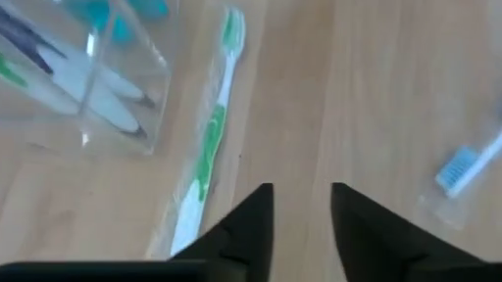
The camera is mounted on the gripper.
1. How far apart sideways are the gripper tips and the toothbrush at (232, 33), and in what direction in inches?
left by 1.5
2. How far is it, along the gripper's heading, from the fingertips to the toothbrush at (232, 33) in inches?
5.3
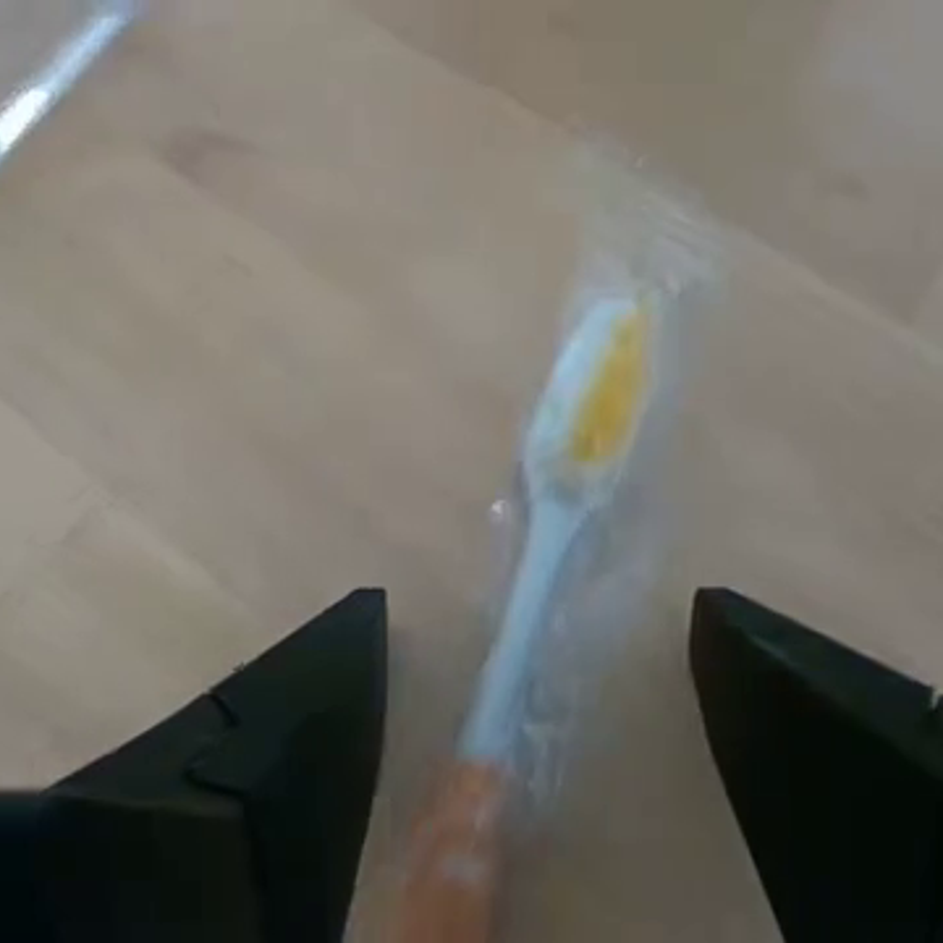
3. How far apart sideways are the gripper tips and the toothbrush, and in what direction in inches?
right by 0.3
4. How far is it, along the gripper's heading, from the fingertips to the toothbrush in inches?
0.8
